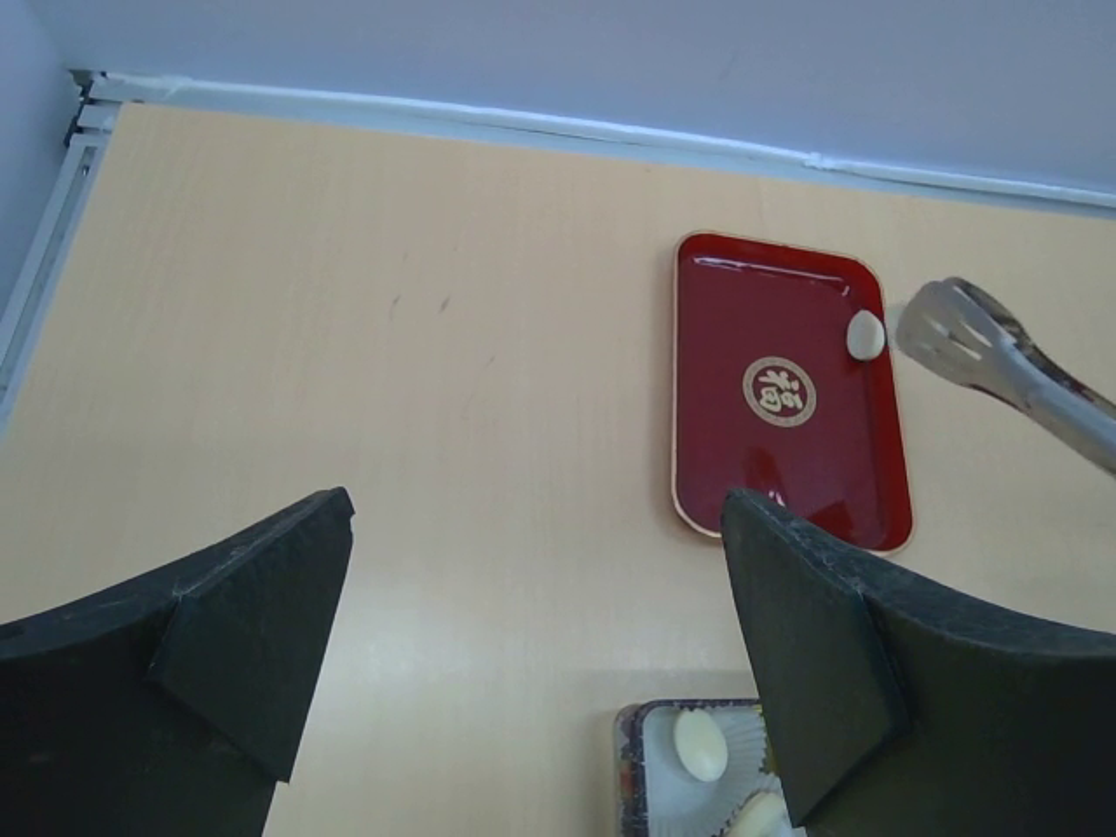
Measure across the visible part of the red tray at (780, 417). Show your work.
True span ≈ 16.5 cm
Edges: (676, 391), (896, 393)
Span in the image = √((896 - 676)² + (393 - 391)²) = 220 px
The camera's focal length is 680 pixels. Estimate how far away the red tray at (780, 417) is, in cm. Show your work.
Depth = focal length · true span / span in the image = 680 · 16.5 / 220 = 51.0 cm
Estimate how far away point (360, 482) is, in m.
0.415
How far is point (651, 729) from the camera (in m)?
0.361
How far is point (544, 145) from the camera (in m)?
0.550
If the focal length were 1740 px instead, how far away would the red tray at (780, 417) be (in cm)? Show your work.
Depth = focal length · true span / span in the image = 1740 · 16.5 / 220 = 130.5 cm
